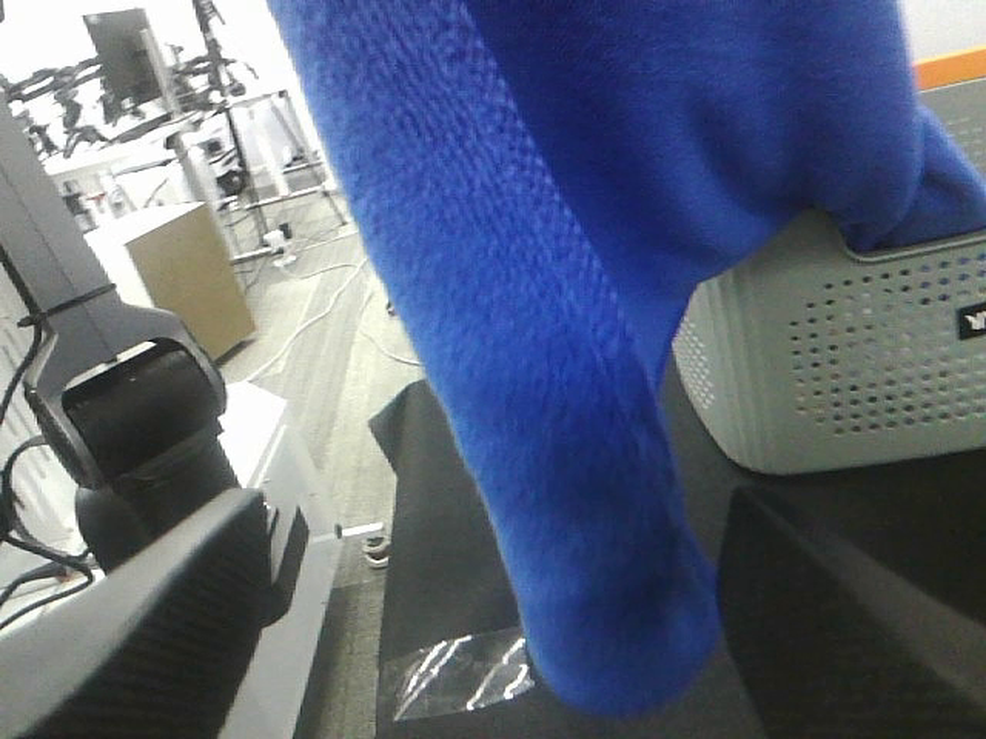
Relative to my fingers, the basket at (863,356) is on my right.
Measured along the approach axis, the fingertips are short of the basket at (863,356) by 24 cm.
